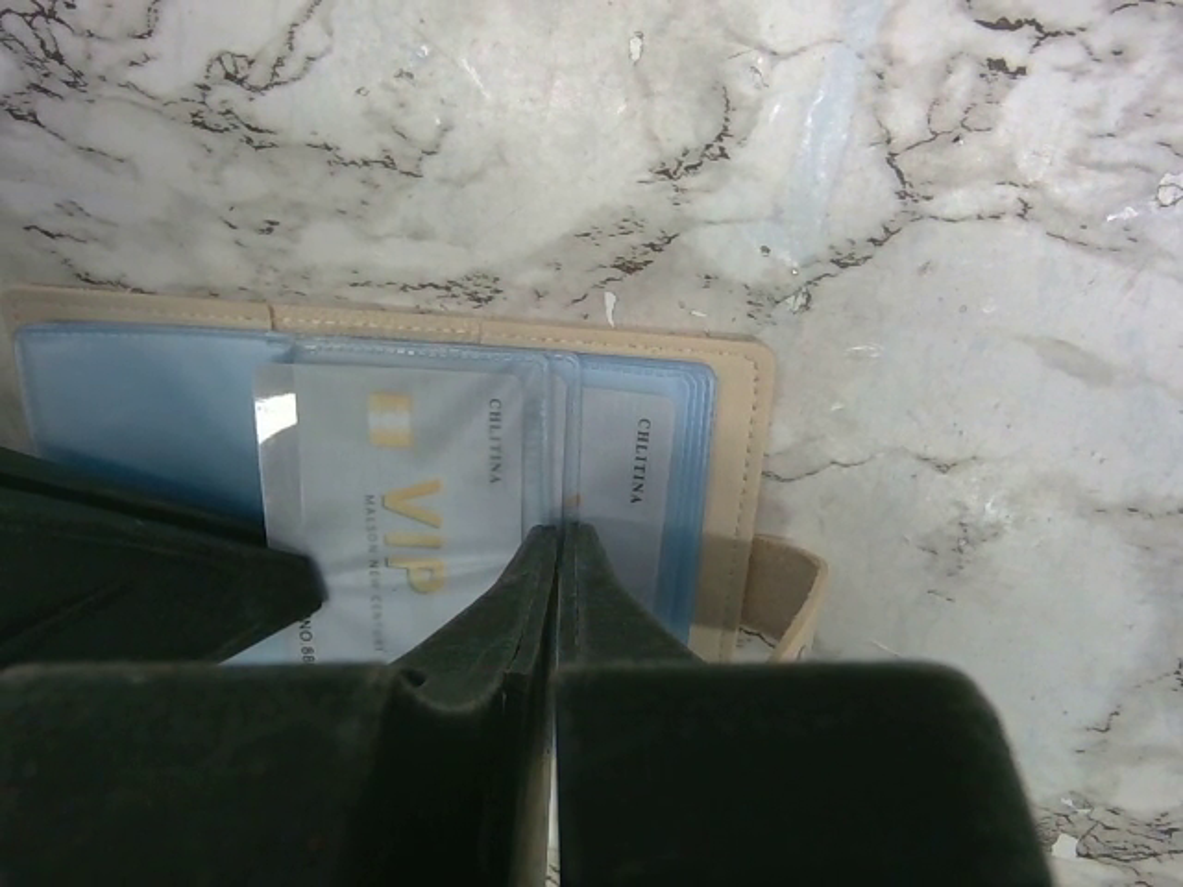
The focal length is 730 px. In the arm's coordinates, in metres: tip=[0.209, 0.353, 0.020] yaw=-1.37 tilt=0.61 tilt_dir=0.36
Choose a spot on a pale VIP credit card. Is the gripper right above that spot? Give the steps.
Pale VIP credit card: at (398, 501)
Where the gripper would land: (573, 525)
Offset right in the picture: about -0.035 m
Offset up in the picture: about 0.007 m
Picture right, in the arm's axes = (cos(yaw), sin(yaw)) = (cos(-1.37), sin(-1.37)) = (0.199, -0.980)
Picture up, in the arm's axes = (-sin(yaw), cos(yaw)) = (0.980, 0.199)
Move = offset right * picture right + offset up * picture up = -0.035 * (0.199, -0.980) + 0.007 * (0.980, 0.199) = (0.000, 0.036) m
New position = tip + move = (0.209, 0.353) + (0.000, 0.036) = (0.209, 0.389) m
Distance to move = sqrt(0.000^2 + 0.036^2) = 0.036 m
Lined up (within 0.02 m)? 0.036 >= 0.02, so no
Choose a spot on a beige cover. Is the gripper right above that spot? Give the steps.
Beige cover: at (734, 462)
Where the gripper would land: (573, 525)
Offset right in the picture: about 0.034 m
Offset up in the picture: about 0.016 m
Picture right, in the arm's axes = (cos(yaw), sin(yaw)) = (cos(-1.37), sin(-1.37)) = (0.199, -0.980)
Picture up, in the arm's axes = (-sin(yaw), cos(yaw)) = (0.980, 0.199)
Move = offset right * picture right + offset up * picture up = 0.034 * (0.199, -0.980) + 0.016 * (0.980, 0.199) = (0.022, -0.030) m
New position = tip + move = (0.209, 0.353) + (0.022, -0.030) = (0.231, 0.323) m
Distance to move = sqrt(0.022^2 + (-0.030)^2) = 0.037 m
Lined up (within 0.02 m)? 0.037 >= 0.02, so no
